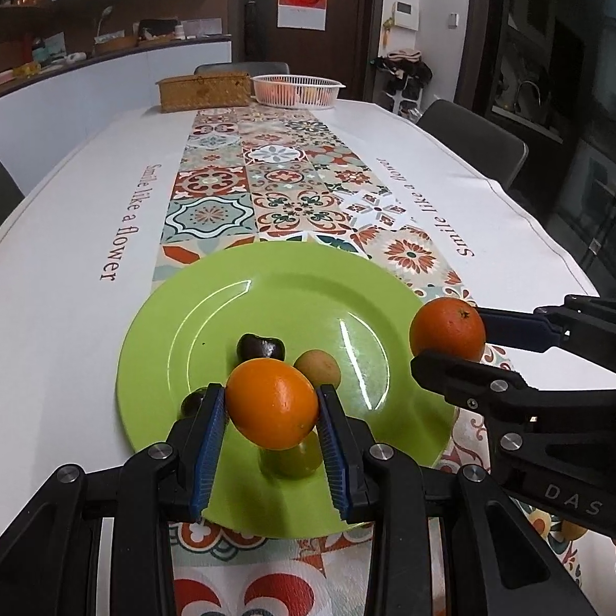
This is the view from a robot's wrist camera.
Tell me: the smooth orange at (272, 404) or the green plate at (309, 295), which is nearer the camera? The smooth orange.
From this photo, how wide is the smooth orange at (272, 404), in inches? 1.4in.
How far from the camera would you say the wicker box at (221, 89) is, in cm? 69.2cm.
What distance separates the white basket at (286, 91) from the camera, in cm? 69.5cm.
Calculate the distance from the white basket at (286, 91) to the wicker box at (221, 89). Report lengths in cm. 17.7cm.
